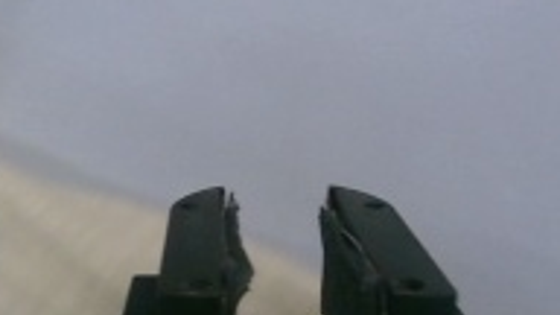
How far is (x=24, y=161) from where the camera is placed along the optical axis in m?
0.185

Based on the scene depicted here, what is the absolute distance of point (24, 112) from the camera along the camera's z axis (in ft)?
0.647

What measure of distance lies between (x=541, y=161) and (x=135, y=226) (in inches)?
4.45

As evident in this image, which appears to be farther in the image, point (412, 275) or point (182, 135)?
point (182, 135)

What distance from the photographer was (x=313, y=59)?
207 millimetres

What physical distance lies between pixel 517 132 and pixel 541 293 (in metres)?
0.050

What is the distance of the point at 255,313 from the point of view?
142 mm

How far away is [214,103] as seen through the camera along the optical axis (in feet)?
0.648

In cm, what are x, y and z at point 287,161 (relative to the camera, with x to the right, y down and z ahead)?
(0.2, 0.2, 18.5)

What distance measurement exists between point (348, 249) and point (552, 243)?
3.96 inches

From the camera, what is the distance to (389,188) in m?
0.179

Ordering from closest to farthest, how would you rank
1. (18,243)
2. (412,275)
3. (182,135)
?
(412,275)
(18,243)
(182,135)

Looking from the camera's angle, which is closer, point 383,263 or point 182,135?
point 383,263

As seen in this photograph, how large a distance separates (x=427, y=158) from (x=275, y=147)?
43 mm

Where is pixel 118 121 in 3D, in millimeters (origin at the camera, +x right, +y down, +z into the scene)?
(-50, -11, 194)

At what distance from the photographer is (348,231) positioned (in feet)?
0.304

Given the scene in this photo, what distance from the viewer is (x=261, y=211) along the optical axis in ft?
0.575

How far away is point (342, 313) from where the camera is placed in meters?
0.090

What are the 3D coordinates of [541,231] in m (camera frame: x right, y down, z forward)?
(0.068, 0.020, 0.171)

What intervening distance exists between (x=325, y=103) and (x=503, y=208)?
0.194ft

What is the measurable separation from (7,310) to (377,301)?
4.11 inches

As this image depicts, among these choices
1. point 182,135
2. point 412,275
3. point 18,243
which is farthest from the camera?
point 182,135

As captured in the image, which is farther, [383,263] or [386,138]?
[386,138]
